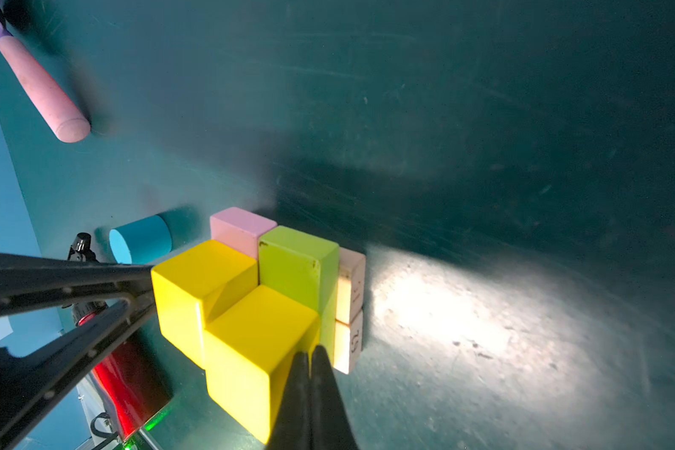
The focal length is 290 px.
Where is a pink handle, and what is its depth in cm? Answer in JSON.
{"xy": [55, 106], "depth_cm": 23.0}
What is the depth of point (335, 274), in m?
0.112
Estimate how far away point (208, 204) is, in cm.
17.9
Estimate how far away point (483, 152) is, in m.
0.089
